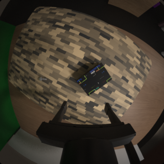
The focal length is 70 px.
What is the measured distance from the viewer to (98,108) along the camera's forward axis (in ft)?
0.890

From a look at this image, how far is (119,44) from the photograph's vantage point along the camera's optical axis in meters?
0.209

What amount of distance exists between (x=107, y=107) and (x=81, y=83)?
0.364ft

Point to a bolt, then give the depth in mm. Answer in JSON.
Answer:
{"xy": [41, 79], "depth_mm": 242}

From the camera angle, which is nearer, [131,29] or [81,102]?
[81,102]

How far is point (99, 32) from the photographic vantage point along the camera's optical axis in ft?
0.668

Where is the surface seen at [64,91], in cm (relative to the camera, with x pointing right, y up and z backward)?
(-6.6, -3.4, -25.9)

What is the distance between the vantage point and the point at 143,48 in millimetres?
202

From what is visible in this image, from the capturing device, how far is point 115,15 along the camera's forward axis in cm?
78.7

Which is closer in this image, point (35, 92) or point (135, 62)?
point (135, 62)

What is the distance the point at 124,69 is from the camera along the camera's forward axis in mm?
231

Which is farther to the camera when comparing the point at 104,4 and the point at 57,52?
the point at 104,4

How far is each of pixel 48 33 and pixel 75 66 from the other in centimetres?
17.4

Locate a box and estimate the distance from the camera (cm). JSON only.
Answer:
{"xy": [94, 79], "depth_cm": 21.0}

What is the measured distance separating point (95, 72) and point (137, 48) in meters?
0.219

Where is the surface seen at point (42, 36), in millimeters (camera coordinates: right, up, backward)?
(-157, 178, -213)

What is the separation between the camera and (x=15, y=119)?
351mm

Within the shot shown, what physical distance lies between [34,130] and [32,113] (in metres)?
0.202

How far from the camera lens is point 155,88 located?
240 mm
